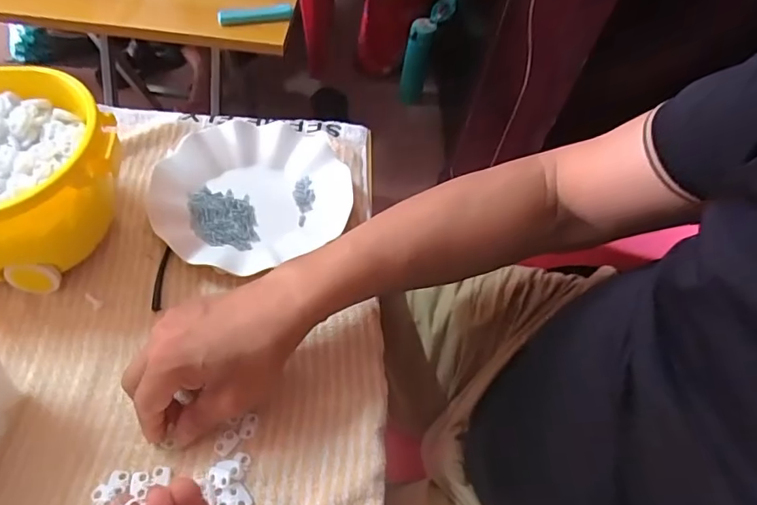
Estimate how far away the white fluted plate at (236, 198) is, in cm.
46.0
